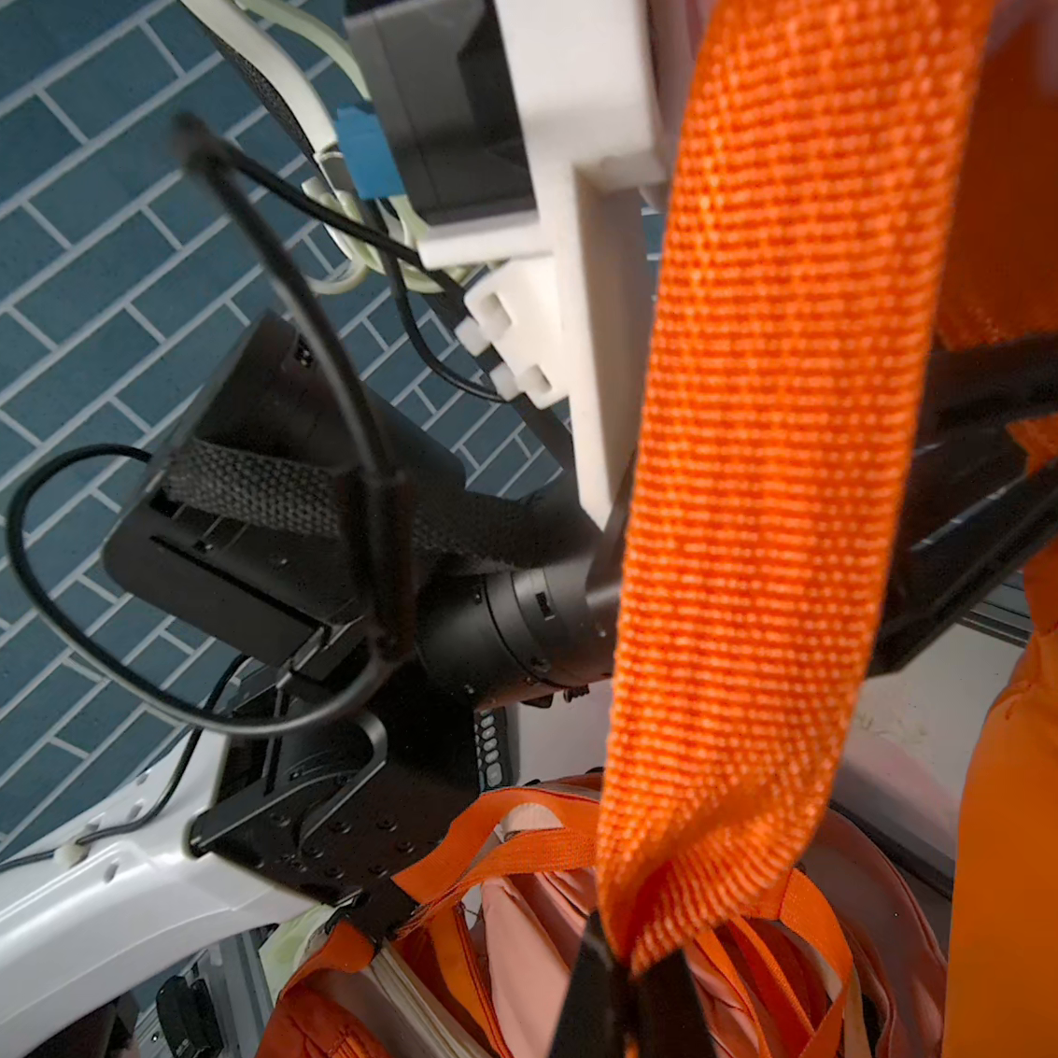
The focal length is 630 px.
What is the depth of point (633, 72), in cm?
9.1
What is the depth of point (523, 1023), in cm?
38.6
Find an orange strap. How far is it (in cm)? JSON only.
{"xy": [833, 79], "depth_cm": 6.0}
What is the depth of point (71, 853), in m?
0.195
